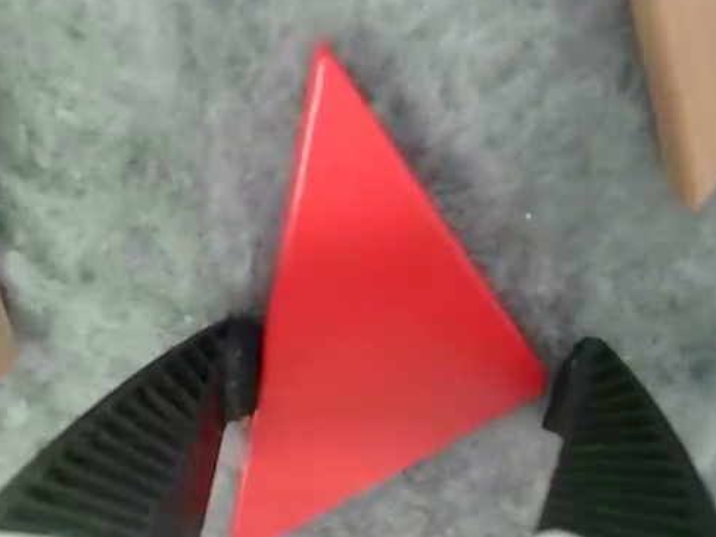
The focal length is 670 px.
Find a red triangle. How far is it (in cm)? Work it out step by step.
Location: (394, 351)
Endpoints: (271, 300), (525, 342)
Apparent span = sqrt((525 - 271)**2 + (342 - 300)**2) = 257 px
True span ~ 4.6 cm
Distance from the camera = focal length * true span / apparent span = 670 * 4.6 / 257 = 12.0 cm
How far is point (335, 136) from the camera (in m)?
0.103
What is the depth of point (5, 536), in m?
0.076
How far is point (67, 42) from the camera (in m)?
0.100
